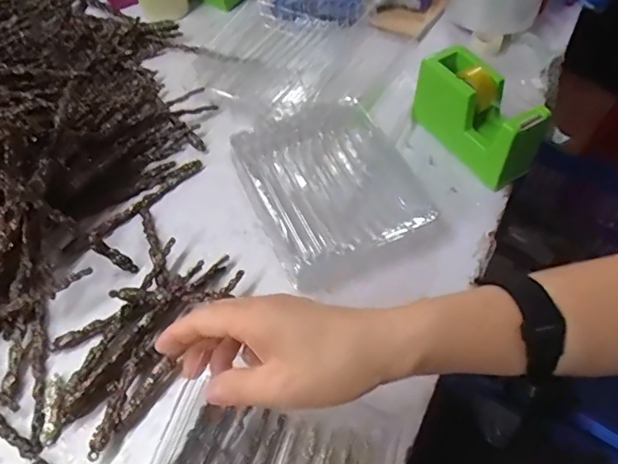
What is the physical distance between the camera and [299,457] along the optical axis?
0.362 meters

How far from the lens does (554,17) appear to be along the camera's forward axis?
0.656 m

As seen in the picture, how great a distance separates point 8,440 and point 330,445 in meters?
0.234

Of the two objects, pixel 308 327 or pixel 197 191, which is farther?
pixel 197 191

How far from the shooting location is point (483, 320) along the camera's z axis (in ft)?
1.000

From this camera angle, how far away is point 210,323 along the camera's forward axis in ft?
1.035

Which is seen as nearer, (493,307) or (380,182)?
(493,307)

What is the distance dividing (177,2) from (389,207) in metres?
0.416

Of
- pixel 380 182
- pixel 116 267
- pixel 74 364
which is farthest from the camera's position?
pixel 380 182

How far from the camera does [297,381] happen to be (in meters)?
0.290

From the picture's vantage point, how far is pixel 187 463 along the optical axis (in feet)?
1.178

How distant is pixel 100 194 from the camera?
0.496 meters

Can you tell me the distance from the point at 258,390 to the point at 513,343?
154mm

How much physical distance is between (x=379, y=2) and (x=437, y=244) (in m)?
0.368

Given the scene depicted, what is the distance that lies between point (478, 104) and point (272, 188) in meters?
0.210

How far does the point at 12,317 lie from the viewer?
16.70 inches

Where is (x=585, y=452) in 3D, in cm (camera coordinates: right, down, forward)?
(20.9, 16.7, 39.2)

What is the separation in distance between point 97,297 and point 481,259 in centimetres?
33.6

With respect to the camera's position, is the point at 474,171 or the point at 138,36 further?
the point at 138,36

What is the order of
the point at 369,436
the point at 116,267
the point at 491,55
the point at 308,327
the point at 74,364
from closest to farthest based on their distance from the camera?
the point at 308,327 < the point at 369,436 < the point at 74,364 < the point at 116,267 < the point at 491,55

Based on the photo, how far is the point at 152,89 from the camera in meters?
0.589

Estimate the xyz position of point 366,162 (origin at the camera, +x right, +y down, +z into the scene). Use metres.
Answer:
(0.057, -0.070, 0.517)

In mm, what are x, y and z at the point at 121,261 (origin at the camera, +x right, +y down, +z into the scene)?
(-163, 26, 449)
